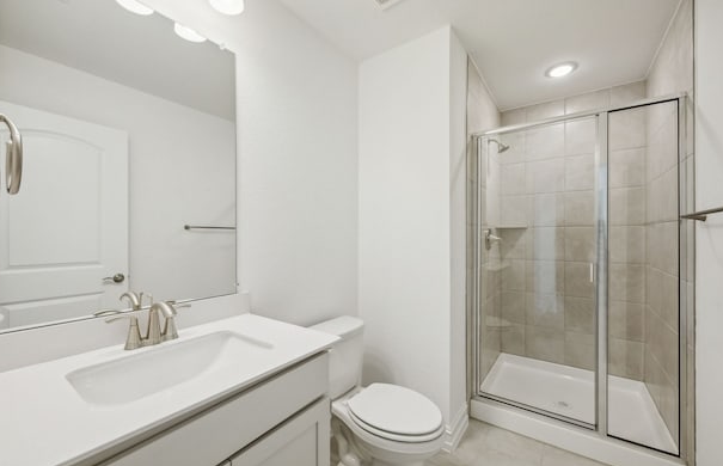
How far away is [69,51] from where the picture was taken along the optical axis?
1.04 m

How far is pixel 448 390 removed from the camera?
176cm

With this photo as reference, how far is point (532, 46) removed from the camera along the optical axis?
1.99 meters

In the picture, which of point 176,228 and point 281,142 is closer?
point 176,228

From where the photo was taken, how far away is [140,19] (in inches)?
47.2

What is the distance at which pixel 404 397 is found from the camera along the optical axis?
1.51 meters

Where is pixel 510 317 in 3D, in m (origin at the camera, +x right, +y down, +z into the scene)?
(1.08, 0.61, 2.35)

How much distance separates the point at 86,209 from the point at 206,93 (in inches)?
26.1

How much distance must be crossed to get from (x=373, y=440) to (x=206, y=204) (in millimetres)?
1188

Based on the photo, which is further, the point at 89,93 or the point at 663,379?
the point at 663,379

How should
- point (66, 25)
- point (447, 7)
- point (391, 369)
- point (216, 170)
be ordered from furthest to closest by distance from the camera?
point (391, 369)
point (447, 7)
point (216, 170)
point (66, 25)

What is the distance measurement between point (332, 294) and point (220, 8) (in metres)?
1.45

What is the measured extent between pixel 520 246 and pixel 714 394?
46.3 inches

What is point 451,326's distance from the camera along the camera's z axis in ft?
5.84

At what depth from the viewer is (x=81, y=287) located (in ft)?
3.43

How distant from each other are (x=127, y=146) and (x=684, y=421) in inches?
104

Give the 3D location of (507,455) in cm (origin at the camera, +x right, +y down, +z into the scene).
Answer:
(77, 118, 170)

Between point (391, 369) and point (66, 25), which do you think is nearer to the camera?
point (66, 25)

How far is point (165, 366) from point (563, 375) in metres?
2.35

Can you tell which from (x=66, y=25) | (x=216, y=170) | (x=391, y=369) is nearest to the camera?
(x=66, y=25)

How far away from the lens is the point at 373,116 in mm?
2100

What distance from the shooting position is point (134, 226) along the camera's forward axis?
1170 millimetres

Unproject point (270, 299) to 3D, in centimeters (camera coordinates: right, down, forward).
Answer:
(-44, 32, 157)
